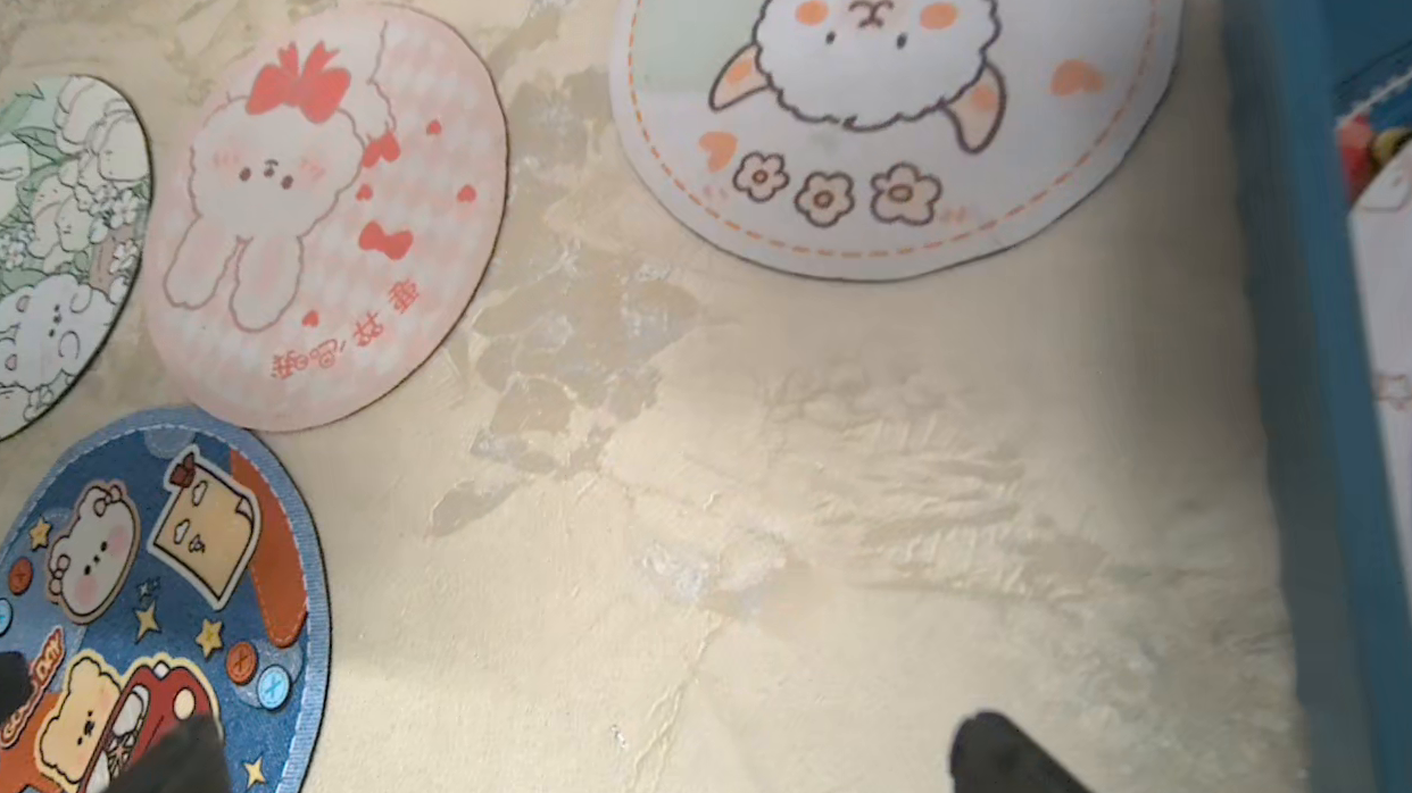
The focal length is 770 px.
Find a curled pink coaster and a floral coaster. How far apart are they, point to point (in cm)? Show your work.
Curled pink coaster: at (329, 223), depth ≈ 31.8 cm
Floral coaster: at (18, 251), depth ≈ 38.0 cm
Gap in the image plane ≈ 17.5 cm
Depth gap = 38.0 - 31.8 = 6.2 cm
Total distance = sqrt(gap in the image plane^2 + depth gap^2) = sqrt(17.5^2 + 6.2^2) = 18.6 cm
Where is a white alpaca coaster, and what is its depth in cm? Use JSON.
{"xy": [890, 63], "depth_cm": 25.6}
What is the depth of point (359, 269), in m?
0.306
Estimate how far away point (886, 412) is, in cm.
23.0
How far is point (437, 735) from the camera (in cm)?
24.9
